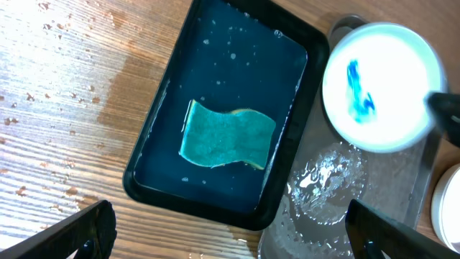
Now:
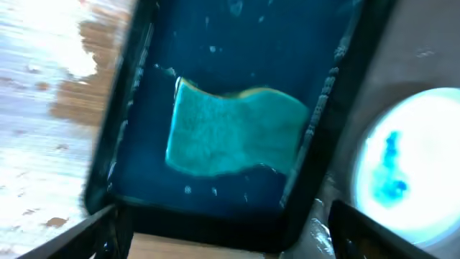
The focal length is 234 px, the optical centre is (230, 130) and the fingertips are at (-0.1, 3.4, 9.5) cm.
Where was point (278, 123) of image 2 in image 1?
[258, 131]
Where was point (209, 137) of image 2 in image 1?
[211, 139]
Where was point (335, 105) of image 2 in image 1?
[294, 123]
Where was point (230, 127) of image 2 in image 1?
[225, 132]
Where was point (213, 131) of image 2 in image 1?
[214, 135]
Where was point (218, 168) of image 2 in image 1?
[217, 161]
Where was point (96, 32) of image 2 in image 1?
[138, 67]
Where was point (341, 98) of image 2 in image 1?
[298, 118]
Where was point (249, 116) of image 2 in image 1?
[238, 125]
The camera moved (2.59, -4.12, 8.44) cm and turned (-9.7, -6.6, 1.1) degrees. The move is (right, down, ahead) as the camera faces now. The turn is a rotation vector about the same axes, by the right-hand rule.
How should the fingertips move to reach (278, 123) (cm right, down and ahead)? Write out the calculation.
Match in image 1: (258, 131)
Lens distortion: small
Without the rotation = (258, 131) rotated by (9.7, 6.6, -1.1) degrees = (286, 90)
Disparity in y = 90 − 123 = -33 px
Pixels from centre = 90 − 130 = -40 px
Depth = (focal length × move down − pixels from centre × move ahead) ÷ disparity = (234 × (-4.12) − (-40) × 8.44) ÷ (-33) = (-964.08 − (-337.6)) ÷ (-33) = -626.48 ÷ (-33) = 19.0 cm
Right of the camera = (x − centre x) × depth ÷ focal length = (278 − 230) × 19.0 ÷ 234 = 3.9 cm
Down from the camera = (y − centre y) × depth ÷ focal length = (123 − 130) × 19.0 ÷ 234 = -0.6 cm
From the fingertips = (right, down, depth) − fingertips = (3.9, -0.6, 19.0) − (-0.1, 3.4, 9.5) = (4.0, -4.0, 9.5) cm
Would the fingertips close on that exact spot? no
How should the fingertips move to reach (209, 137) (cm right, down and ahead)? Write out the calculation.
Match in image 1: (211, 139)
Lens distortion: small
Without the rotation = (211, 139) rotated by (9.7, 6.6, -1.1) degrees = (238, 99)
Disparity in y = 99 − 137 = -38 px
Pixels from centre = 99 − 130 = -31 px
Depth = (focal length × move down − pixels from centre × move ahead) ÷ disparity = (234 × (-4.12) − (-31) × 8.44) ÷ (-38) = (-964.08 − (-261.64)) ÷ (-38) = -702.44 ÷ (-38) = 18.5 cm
Right of the camera = (x − centre x) × depth ÷ focal length = (209 − 230) × 18.5 ÷ 234 = -1.7 cm
Down from the camera = (y − centre y) × depth ÷ focal length = (137 − 130) × 18.5 ÷ 234 = 0.6 cm
From the fingertips = (right, down, depth) − fingertips = (-1.7, 0.6, 18.5) − (-0.1, 3.4, 9.5) = (-1.6, -2.8, 9.0) cm
Would the fingertips close on that exact spot? no
